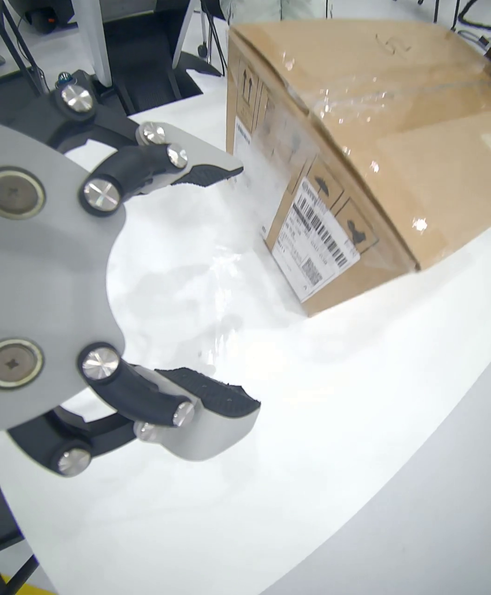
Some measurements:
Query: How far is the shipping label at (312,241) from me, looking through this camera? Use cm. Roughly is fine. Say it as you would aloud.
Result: nineteen centimetres
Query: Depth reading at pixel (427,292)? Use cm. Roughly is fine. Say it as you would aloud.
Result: twenty-nine centimetres
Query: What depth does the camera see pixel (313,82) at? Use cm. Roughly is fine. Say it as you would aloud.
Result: fourteen centimetres
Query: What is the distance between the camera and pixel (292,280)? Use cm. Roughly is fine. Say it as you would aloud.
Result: twenty-five centimetres
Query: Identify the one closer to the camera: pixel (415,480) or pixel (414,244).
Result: pixel (414,244)
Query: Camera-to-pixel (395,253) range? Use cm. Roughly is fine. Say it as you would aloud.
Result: twelve centimetres
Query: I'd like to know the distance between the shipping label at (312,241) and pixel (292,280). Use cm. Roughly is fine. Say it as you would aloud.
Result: seven centimetres
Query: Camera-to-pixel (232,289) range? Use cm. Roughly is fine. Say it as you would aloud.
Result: twenty-six centimetres
